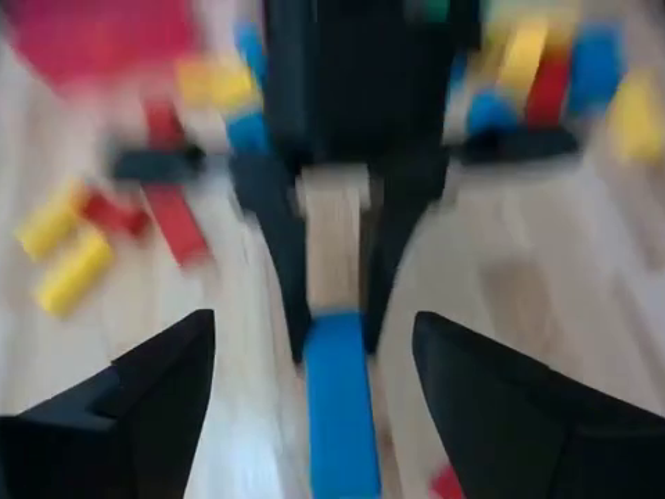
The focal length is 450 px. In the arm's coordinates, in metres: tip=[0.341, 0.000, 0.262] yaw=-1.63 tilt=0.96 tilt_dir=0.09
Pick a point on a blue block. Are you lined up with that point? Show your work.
Blue block: pixel (345, 476)
Spot straight below the gripper: (345, 410)
Offset right in the image ≈ -0.002 m
Offset up in the image ≈ -0.023 m
Image right, in the arm's axes = (cos(yaw), sin(yaw)) = (cos(-1.63), sin(-1.63)) = (-0.059, -0.998)
Image up, in the arm's axes = (-sin(yaw), cos(yaw)) = (0.998, -0.059)
Move = offset right · image right + offset up · image up = -0.002 · (-0.059, -0.998) + (-0.023) · (0.998, -0.059) = (-0.023, 0.003) m
New position = tip + move = (0.341, 0.000) + (-0.023, 0.003) = (0.318, 0.003) m
Distance to move = √((-0.023)² + 0.003²) = 0.023 m
Lined up (within 0.02 m)? 0.023 ≥ 0.02, so no
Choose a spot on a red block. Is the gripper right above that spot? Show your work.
Red block: pixel (552, 78)
Spot straight below the gripper: (345, 410)
Offset right in the image ≈ 0.197 m
Offset up in the image ≈ 0.303 m
Image right, in the arm's axes = (cos(yaw), sin(yaw)) = (cos(-1.63), sin(-1.63)) = (-0.059, -0.998)
Image up, in the arm's axes = (-sin(yaw), cos(yaw)) = (0.998, -0.059)
Move = offset right · image right + offset up · image up = 0.197 · (-0.059, -0.998) + 0.303 · (0.998, -0.059) = (0.291, -0.214) m
New position = tip + move = (0.341, 0.000) + (0.291, -0.214) = (0.632, -0.214) m
Distance to move = √(0.291² + (-0.214)²) = 0.361 m
Lined up (within 0.02 m)? 0.361 ≥ 0.02, so no
